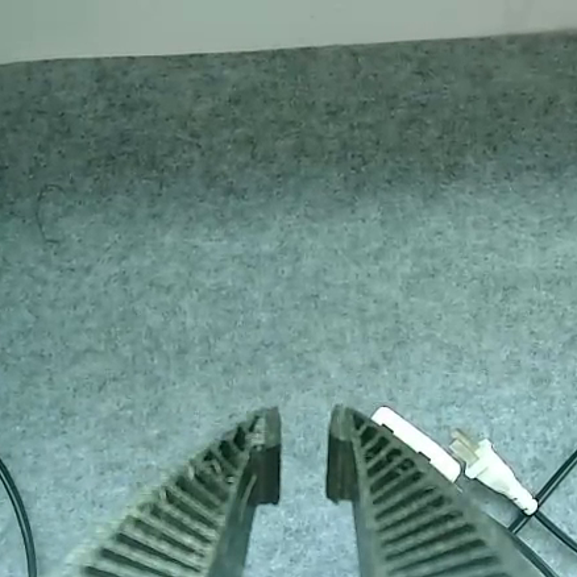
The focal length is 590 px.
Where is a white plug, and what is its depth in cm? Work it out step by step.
Location: (486, 468)
Endpoints: (455, 430), (514, 504)
Apparent size = √((514 - 455)² + (504 - 430)²) = 95 px
Physical size ≈ 4.5 cm
Depth = focal length · physical size / apparent size = 590 · 4.5 / 95 = 27.9 cm
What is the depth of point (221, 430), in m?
0.30
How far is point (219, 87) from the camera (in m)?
0.35
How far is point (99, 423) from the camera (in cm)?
30.1
